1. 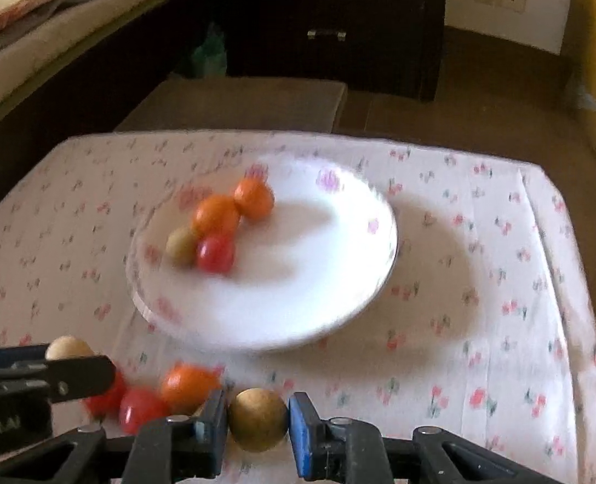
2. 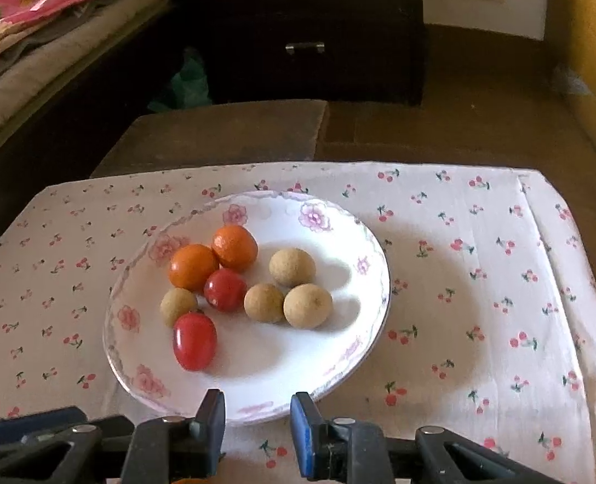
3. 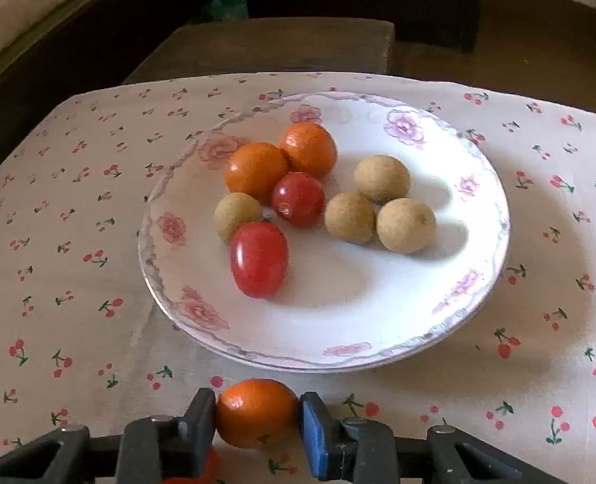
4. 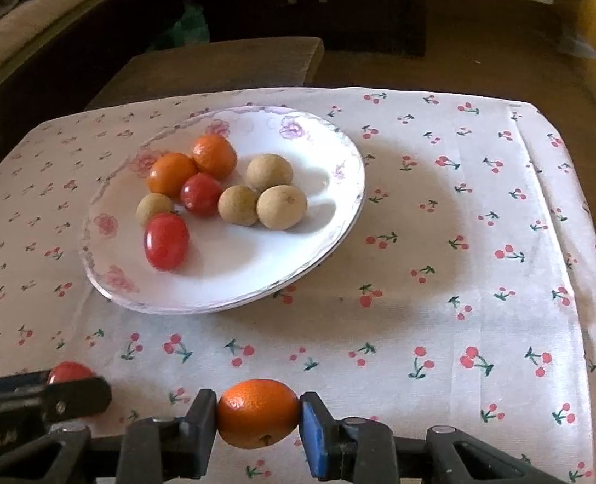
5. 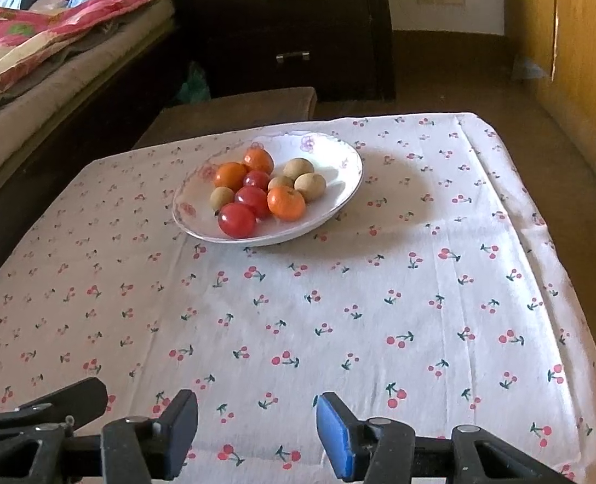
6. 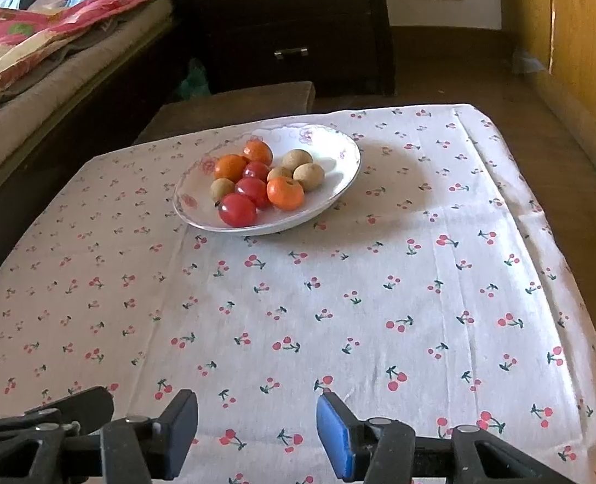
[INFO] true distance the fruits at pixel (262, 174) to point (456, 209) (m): 0.189
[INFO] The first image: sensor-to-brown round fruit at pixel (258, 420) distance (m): 0.125
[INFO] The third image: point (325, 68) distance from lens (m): 0.357
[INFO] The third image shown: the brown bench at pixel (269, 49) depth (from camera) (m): 0.396
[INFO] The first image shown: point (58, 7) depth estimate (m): 0.477
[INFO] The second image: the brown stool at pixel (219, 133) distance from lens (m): 0.477
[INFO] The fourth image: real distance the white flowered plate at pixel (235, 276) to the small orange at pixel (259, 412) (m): 0.121
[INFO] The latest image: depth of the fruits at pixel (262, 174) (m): 0.403
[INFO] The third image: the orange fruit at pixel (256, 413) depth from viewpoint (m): 0.124
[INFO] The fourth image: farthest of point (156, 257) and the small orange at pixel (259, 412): point (156, 257)
